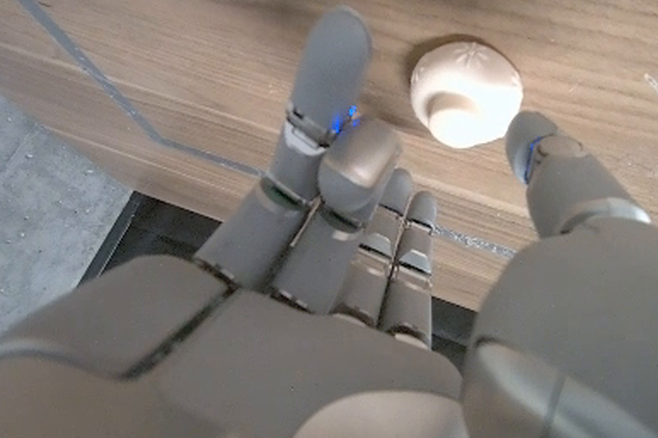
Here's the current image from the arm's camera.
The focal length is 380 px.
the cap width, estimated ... 5cm
